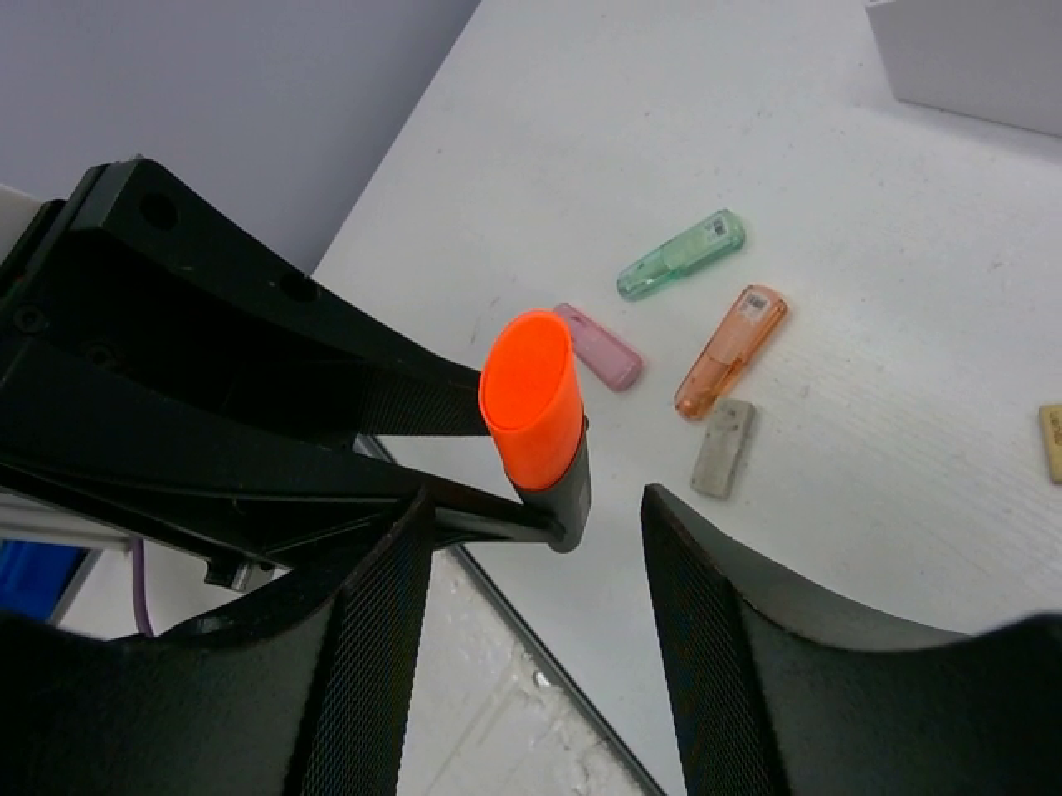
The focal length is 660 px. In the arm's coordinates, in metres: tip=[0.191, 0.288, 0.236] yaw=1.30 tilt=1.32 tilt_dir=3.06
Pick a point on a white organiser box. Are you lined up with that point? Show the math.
White organiser box: at (983, 58)
Going straight down, the gripper lands at: (814, 580)
Gap right in the image ≈ 0.121 m
Gap up in the image ≈ 0.215 m
Image right, in the arm's axes = (cos(yaw), sin(yaw)) = (cos(1.30), sin(1.30)) = (0.267, 0.964)
Image up, in the arm's axes = (-sin(yaw), cos(yaw)) = (-0.964, 0.267)
Move = gap right · image right + gap up · image up = 0.121 · (0.267, 0.964) + 0.215 · (-0.964, 0.267) = (-0.175, 0.174) m
Goal = tip + move = (0.191, 0.288) + (-0.175, 0.174) = (0.016, 0.462) m
Length of the move = √((-0.175)² + 0.174²) = 0.247 m
Lined up (within 0.02 m)? 0.247 ≥ 0.02, so no
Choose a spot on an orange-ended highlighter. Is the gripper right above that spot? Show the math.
Orange-ended highlighter: at (528, 385)
Going straight down, the gripper lands at: (814, 580)
Gap right in the image ≈ 0.020 m (measured parallel to the ground, though from here the point appears left of the landing spot)
Gap up in the image ≈ 0.010 m
Image right, in the arm's axes = (cos(yaw), sin(yaw)) = (cos(1.30), sin(1.30)) = (0.267, 0.964)
Image up, in the arm's axes = (-sin(yaw), cos(yaw)) = (-0.964, 0.267)
Move = gap right · image right + gap up · image up = 0.020 · (0.267, 0.964) + 0.010 · (-0.964, 0.267) = (-0.004, 0.022) m
Goal = tip + move = (0.191, 0.288) + (-0.004, 0.022) = (0.187, 0.310) m
Length of the move = √((-0.004)² + 0.022²) = 0.022 m
Lined up (within 0.02 m)? 0.022 ≥ 0.02, so no
